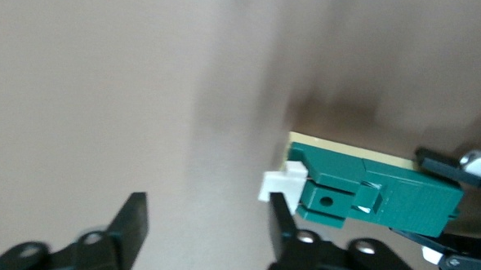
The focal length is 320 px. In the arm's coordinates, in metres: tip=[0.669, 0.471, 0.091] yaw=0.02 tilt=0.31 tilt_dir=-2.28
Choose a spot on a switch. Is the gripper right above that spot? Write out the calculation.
Switch: at (389, 201)
Going straight down, the gripper lands at: (236, 129)
Gap right in the picture ≈ 0.112 m
Gap up in the picture ≈ -0.033 m
Picture right, in the arm's axes = (cos(yaw), sin(yaw)) = (cos(0.02), sin(0.02)) = (1.000, 0.020)
Picture up, in the arm's axes = (-sin(yaw), cos(yaw)) = (-0.020, 1.000)
Move = gap right × picture right + gap up × picture up = 0.112 × (1.000, 0.020) + (-0.033) × (-0.020, 1.000) = (0.113, -0.031) m
New position = tip + move = (0.669, 0.471) + (0.113, -0.031) = (0.782, 0.440) m
Distance to move = √(0.113² + (-0.031)²) = 0.117 m
Lined up (within 0.02 m)? 0.117 ≥ 0.02, so no
